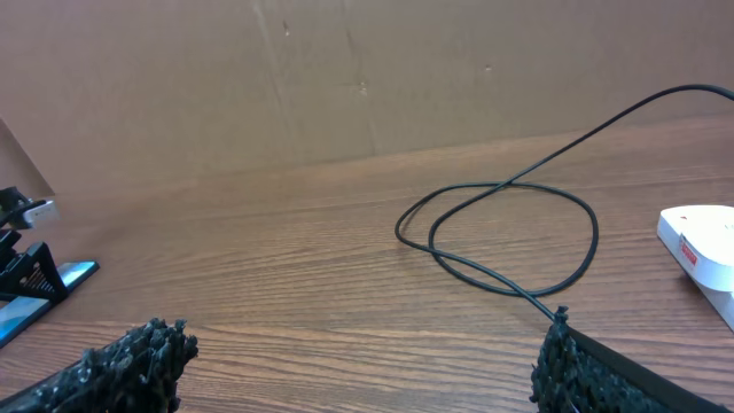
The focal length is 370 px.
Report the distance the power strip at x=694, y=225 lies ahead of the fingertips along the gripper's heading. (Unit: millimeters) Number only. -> 203
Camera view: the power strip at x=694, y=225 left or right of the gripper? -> right
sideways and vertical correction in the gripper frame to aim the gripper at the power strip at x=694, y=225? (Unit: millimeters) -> right: 275 and down: 72
